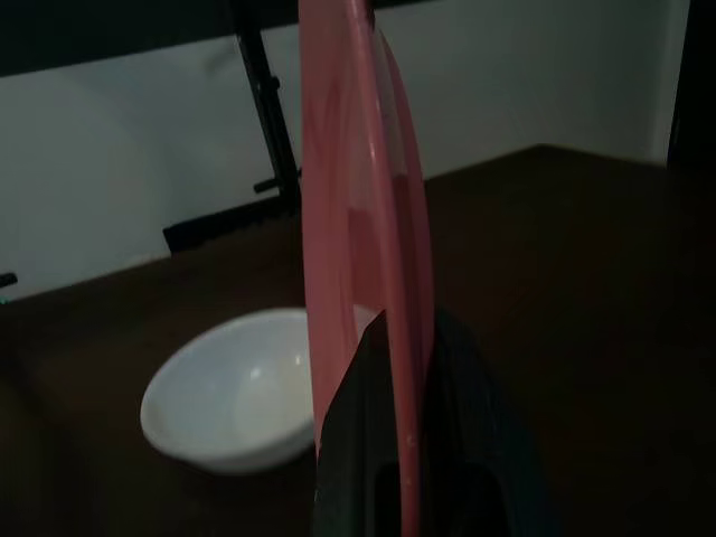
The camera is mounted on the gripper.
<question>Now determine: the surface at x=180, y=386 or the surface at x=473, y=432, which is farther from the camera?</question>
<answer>The surface at x=180, y=386 lies farther out.</answer>
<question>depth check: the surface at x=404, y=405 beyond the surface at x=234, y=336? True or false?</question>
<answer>False</answer>
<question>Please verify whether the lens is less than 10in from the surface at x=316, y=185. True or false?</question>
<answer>True</answer>
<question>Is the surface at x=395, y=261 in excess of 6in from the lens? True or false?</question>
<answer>False</answer>
